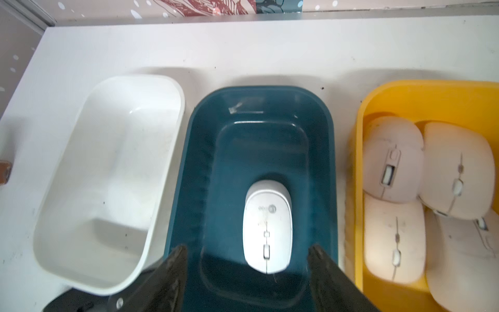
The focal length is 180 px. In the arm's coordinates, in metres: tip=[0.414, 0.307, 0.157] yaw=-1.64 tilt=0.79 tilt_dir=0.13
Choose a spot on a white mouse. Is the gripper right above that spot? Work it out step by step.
White mouse: pixel (267, 227)
Where the gripper would land: (267, 233)
Error right in the image ~ 0.000 m
Error up in the image ~ 0.006 m
Image right, in the arm's axes = (cos(yaw), sin(yaw)) = (cos(-1.64), sin(-1.64)) = (-0.069, -0.998)
Image up, in the arm's axes = (-sin(yaw), cos(yaw)) = (0.998, -0.069)
Move = error right * image right + error up * image up = 0.000 * (-0.069, -0.998) + 0.006 * (0.998, -0.069) = (0.006, 0.000) m
Target = tip + move = (0.414, 0.307) + (0.006, 0.000) = (0.420, 0.307) m
Length of the move = sqrt(0.006**2 + 0.000**2) = 0.006 m
Lined up (within 0.02 m)? 0.006 < 0.02, so yes
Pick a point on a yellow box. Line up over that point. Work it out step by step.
Yellow box: pixel (432, 94)
Where the gripper would land: (267, 233)
Error right in the image ~ 0.178 m
Error up in the image ~ 0.133 m
Image right, in the arm's axes = (cos(yaw), sin(yaw)) = (cos(-1.64), sin(-1.64)) = (-0.069, -0.998)
Image up, in the arm's axes = (-sin(yaw), cos(yaw)) = (0.998, -0.069)
Move = error right * image right + error up * image up = 0.178 * (-0.069, -0.998) + 0.133 * (0.998, -0.069) = (0.120, -0.187) m
Target = tip + move = (0.414, 0.307) + (0.120, -0.187) = (0.534, 0.120) m
Length of the move = sqrt(0.120**2 + (-0.187)**2) = 0.222 m
Lined up before the move (within 0.02 m)? 0.222 >= 0.02, so no
